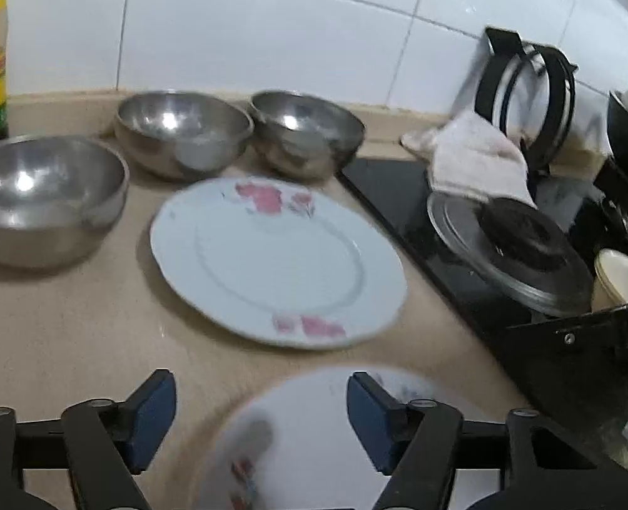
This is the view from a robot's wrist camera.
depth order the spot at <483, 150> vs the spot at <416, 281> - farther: the spot at <483, 150>
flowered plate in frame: yes
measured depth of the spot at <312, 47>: 472 mm
